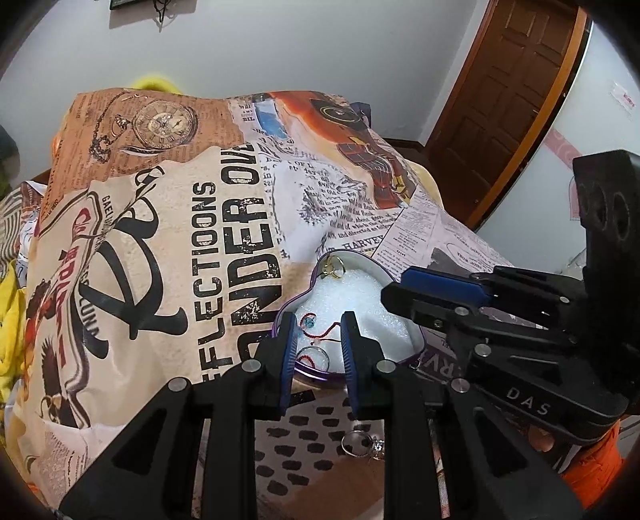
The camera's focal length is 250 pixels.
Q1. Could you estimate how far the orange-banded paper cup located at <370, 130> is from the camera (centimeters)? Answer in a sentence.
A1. I don't see an orange-banded paper cup.

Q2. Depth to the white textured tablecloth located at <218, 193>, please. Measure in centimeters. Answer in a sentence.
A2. I don't see any white textured tablecloth in this image.

